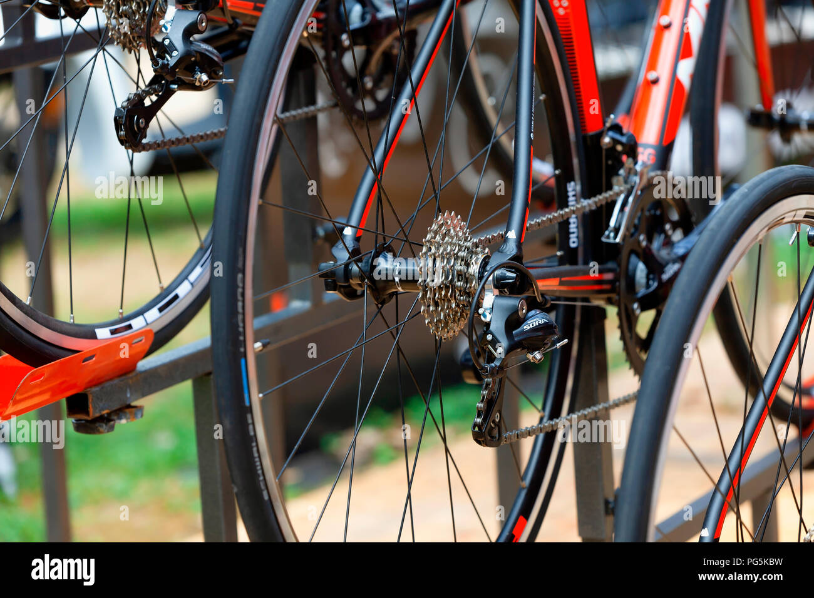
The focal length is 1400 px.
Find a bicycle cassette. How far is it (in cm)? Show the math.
Position in the image: (449, 275)
Edges: (443, 338), (453, 211)
Size in pixels = sqrt((453 - 443)**2 + (338 - 211)**2) = 127 px
True size ~ 11.4 cm
Distance = focal length * true size / size in pixels = 1400 * 11.4 / 127 = 125.7 cm
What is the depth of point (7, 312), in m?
1.319
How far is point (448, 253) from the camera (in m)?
1.246
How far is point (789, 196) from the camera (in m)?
1.220
